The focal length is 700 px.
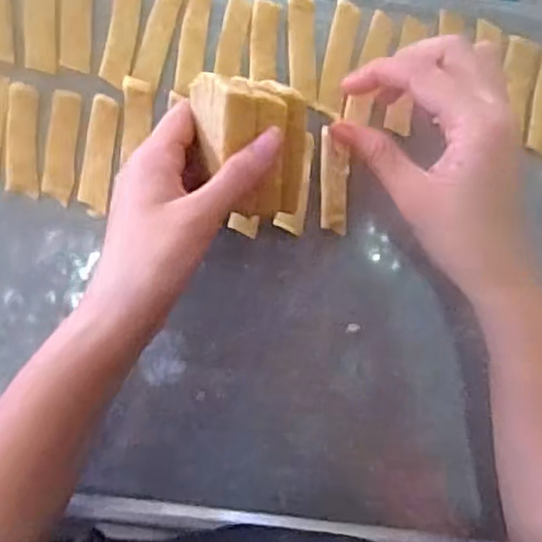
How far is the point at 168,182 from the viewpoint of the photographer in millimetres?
326

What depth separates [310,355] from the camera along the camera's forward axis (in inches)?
16.62

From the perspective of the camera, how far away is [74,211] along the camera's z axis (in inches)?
15.93

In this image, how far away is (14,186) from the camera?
0.40m

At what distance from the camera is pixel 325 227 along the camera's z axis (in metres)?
0.42

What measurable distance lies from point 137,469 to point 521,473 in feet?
0.68

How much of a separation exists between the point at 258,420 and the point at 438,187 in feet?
0.58

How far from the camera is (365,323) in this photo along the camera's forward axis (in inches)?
16.73

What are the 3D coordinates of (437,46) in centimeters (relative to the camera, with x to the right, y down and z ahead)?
(7.9, -10.7, 33.5)

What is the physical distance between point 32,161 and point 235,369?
16.8 cm

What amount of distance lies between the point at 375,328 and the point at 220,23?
201 millimetres

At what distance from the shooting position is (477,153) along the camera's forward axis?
1.021 ft

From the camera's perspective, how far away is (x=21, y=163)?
0.40 meters

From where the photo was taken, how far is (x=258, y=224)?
41.2 cm

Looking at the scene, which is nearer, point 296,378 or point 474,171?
point 474,171

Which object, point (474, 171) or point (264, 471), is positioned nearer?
point (474, 171)

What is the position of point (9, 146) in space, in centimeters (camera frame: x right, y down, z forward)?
(-14.9, -7.1, 40.1)

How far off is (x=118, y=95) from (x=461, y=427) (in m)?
0.28

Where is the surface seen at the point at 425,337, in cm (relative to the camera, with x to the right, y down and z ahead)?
(9.5, 4.1, 42.8)

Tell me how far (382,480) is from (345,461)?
26 millimetres

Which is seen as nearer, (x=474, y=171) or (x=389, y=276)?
(x=474, y=171)
